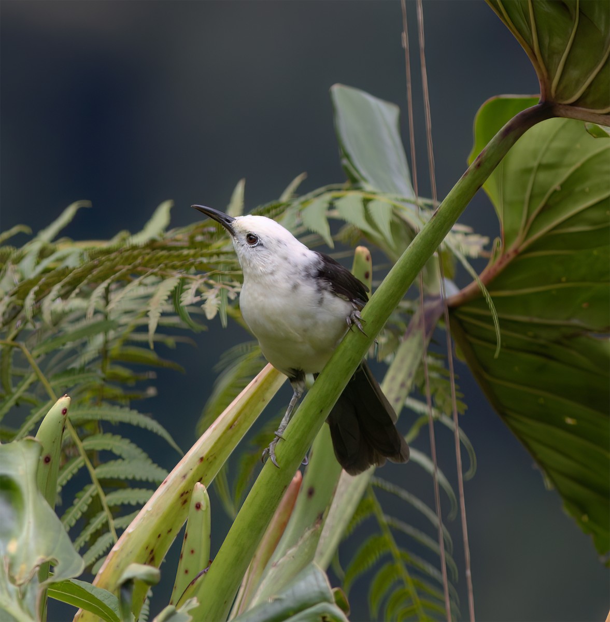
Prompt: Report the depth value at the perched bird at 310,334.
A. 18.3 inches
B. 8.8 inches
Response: A

